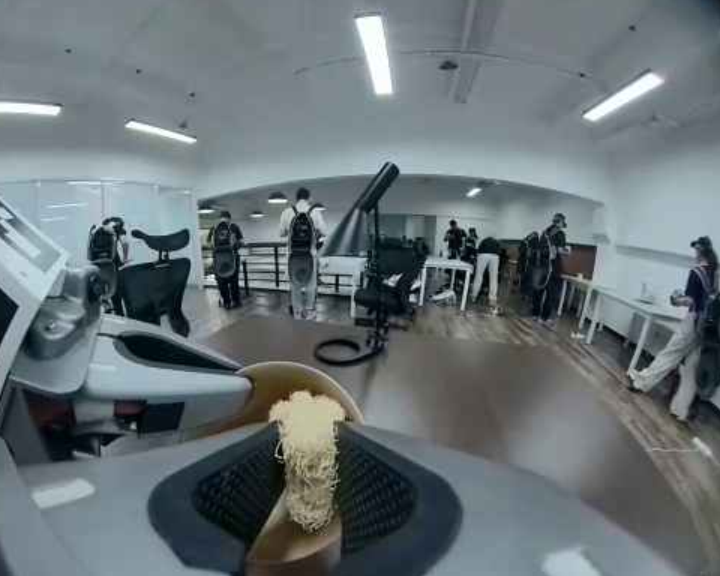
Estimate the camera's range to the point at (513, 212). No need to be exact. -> Looks like 4.6 m.
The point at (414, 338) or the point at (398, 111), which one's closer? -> Looks like the point at (414, 338).
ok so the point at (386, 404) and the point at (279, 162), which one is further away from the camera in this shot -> That would be the point at (279, 162).
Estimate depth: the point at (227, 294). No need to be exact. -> Its depth is about 3.2 m.
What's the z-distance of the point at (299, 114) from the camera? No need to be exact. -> Estimated at 3.2 m.
